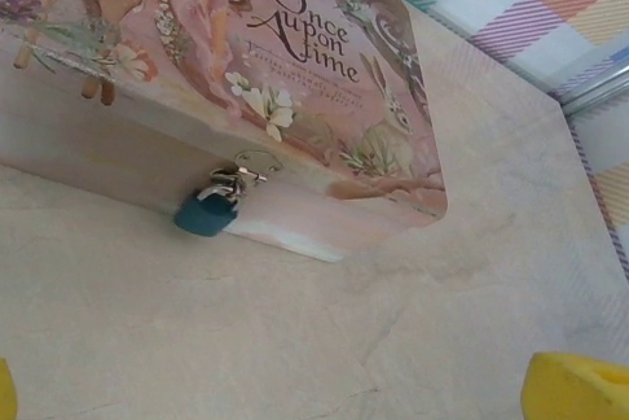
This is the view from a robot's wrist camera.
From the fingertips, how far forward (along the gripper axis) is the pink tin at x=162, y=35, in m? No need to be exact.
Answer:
0.14 m
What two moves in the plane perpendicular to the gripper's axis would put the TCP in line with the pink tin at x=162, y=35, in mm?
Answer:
left: 41 mm, up: 38 mm
